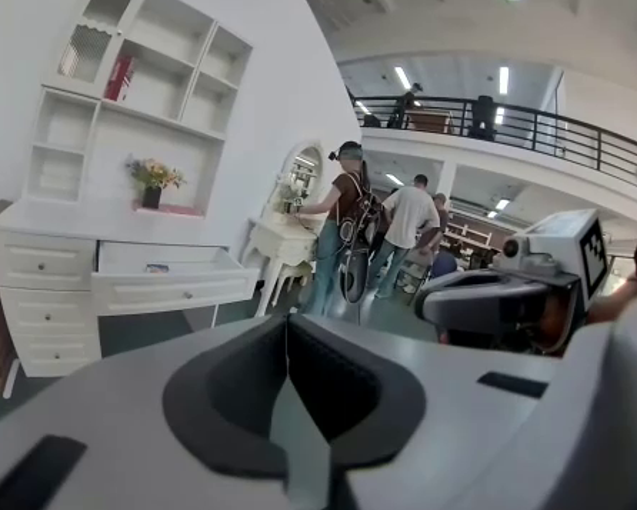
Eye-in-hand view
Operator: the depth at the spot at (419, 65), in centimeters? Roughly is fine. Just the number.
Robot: 392
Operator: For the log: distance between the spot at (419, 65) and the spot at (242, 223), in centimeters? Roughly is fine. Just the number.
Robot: 586
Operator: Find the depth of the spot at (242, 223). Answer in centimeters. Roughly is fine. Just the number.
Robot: 170
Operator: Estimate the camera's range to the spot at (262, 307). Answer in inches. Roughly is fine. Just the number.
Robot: 67
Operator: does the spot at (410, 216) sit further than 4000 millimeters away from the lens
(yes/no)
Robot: No
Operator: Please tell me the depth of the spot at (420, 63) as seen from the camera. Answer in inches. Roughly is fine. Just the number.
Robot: 152
